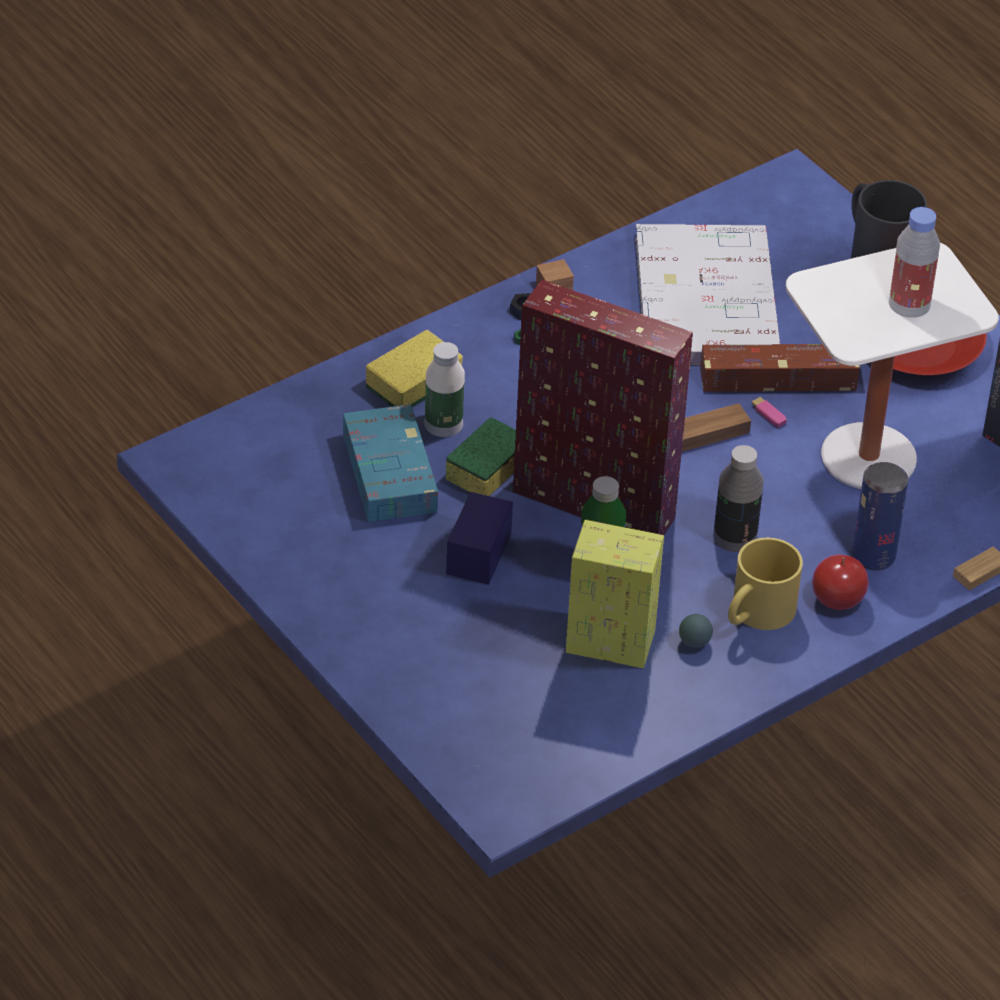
Seen from the camera, the bottle near (444, 392) lies at a depth of 4.3 m.
A straight line from pixel (954, 310) to pixel (614, 239) would be 0.6 m long.
The camera is separated from the box near (600, 405) by 4.1 m.
Measured in 3D, the distance from the box near (600, 405) to the book near (708, 282) is 0.5 m.
Looking through the camera, the book near (708, 282) is about 4.5 m away.
The distance from the camera to pixel (613, 393) comes out to 4.0 m.
Pixel (541, 399) appears at a camera distance of 4.1 m.
